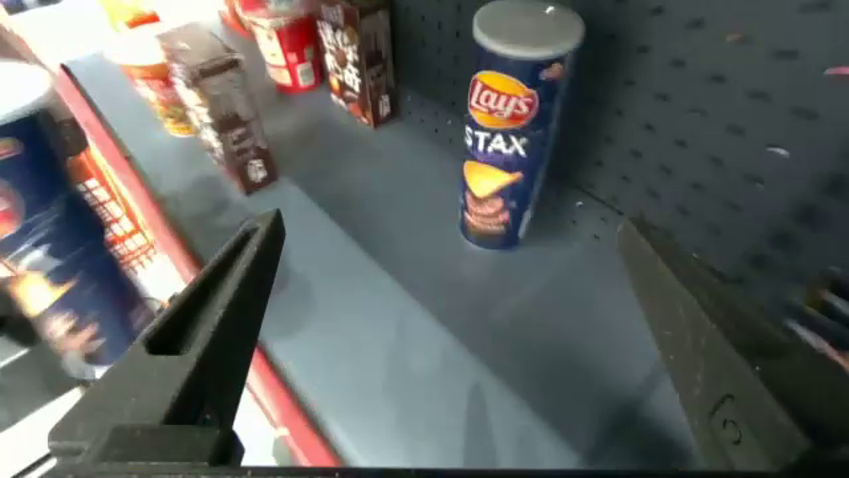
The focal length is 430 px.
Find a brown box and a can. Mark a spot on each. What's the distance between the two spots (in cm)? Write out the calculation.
Brown box: pixel (354, 32), depth ≈ 44.5 cm
Can: pixel (528, 32), depth ≈ 27.4 cm
Offset across the image ≈ 16.0 cm
Depth offset = 44.5 − 27.4 = 17.1 cm
Straight-line distance = √(offset across the image² + depth offset²) = √(16.0² + 17.1²) = 23.4 cm
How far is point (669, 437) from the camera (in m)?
0.321
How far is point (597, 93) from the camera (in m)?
0.337
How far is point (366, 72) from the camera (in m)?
0.483
